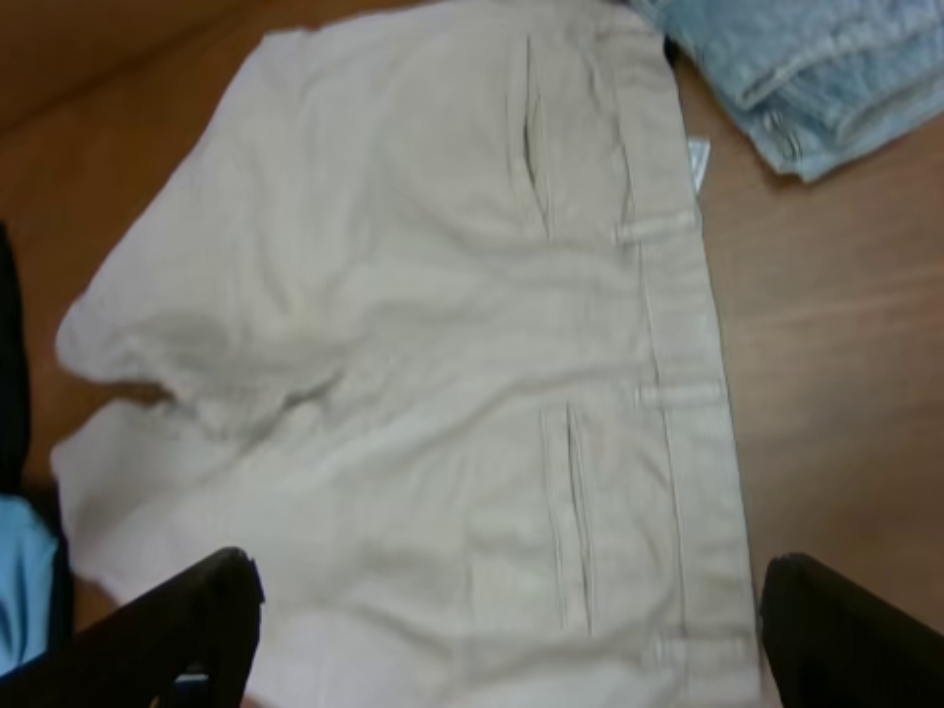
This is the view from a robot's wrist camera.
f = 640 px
Measured only along the gripper's pointing direction, how far away from the fingertips is the cloth @ (404, 292)?
14.6 inches

How far sideways must you move the gripper to be aligned with the cloth @ (404, 292)?
3.1 inches left

